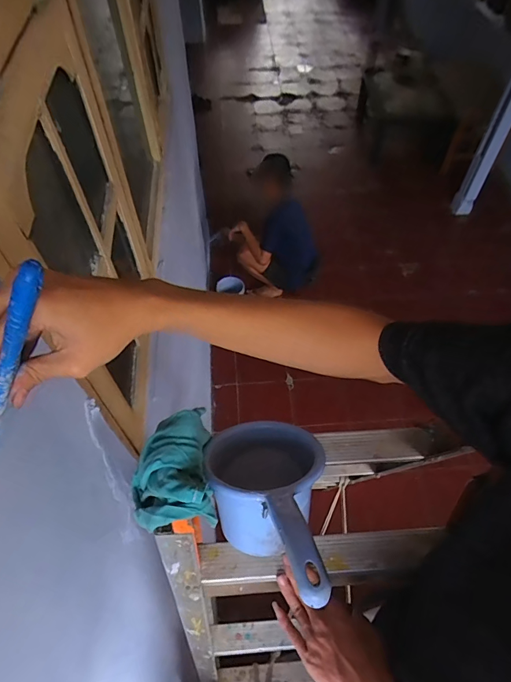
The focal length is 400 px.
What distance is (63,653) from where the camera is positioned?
0.394 metres

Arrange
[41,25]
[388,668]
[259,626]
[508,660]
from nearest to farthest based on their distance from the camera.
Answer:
[508,660] < [388,668] < [41,25] < [259,626]

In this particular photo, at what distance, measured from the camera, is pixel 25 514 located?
14.27 inches

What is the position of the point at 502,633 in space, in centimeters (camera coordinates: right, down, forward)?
(16.4, 19.4, 23.2)

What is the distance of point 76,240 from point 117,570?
65.6cm

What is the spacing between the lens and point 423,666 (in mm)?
307

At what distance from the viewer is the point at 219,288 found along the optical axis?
2.482 m

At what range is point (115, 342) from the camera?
301 mm

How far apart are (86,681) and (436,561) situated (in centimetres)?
43.3

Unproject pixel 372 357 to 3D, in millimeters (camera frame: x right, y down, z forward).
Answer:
(109, 20, 373)

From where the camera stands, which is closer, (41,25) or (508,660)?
(508,660)

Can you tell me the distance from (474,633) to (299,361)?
0.257 metres

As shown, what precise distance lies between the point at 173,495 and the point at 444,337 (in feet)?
0.887

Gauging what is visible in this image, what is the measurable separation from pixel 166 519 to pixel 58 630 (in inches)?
8.01

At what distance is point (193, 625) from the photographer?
0.531 metres

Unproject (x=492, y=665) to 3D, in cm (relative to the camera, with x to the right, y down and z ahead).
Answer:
(15.5, 21.2, 22.5)

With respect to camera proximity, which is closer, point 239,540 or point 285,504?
point 285,504

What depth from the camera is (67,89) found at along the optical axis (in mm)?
663

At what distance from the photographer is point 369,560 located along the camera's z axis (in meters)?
0.456

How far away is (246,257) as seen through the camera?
235.8 centimetres

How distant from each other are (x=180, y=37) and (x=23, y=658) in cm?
214.3

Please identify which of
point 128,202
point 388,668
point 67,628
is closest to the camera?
point 388,668
